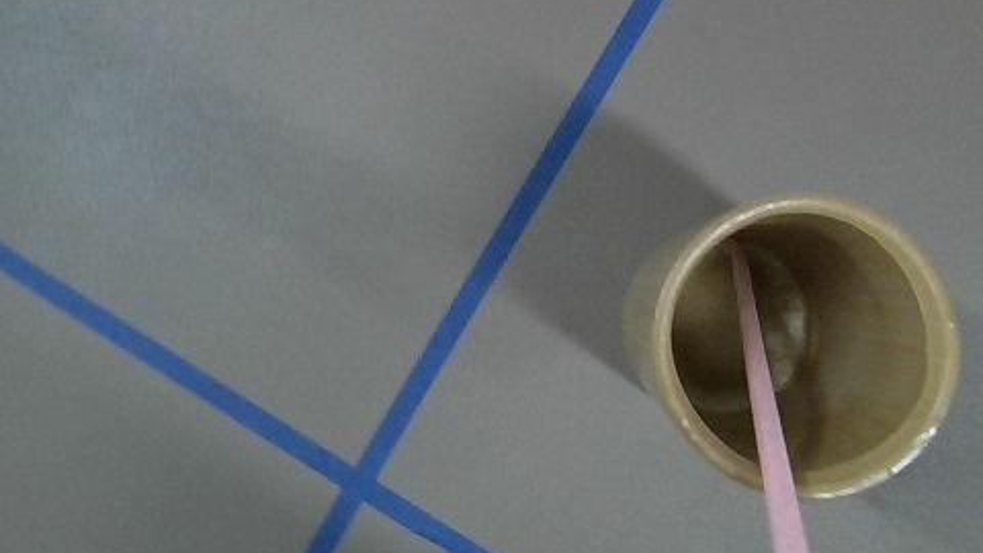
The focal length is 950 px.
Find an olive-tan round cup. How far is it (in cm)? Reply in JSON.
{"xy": [857, 316], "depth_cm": 31.5}
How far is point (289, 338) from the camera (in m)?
0.392
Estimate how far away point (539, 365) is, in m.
0.387
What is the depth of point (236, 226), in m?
0.394
